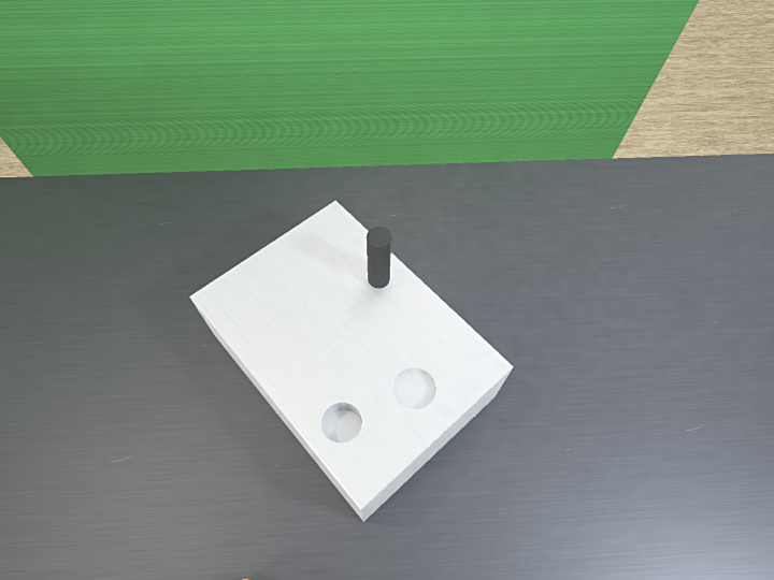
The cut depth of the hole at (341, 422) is 0.012 m.
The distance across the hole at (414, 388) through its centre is 0.020 m.
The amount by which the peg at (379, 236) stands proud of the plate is 0.037 m.
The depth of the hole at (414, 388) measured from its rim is 0.005 m.
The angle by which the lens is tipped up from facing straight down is 30 degrees.
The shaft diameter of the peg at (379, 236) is 0.012 m.
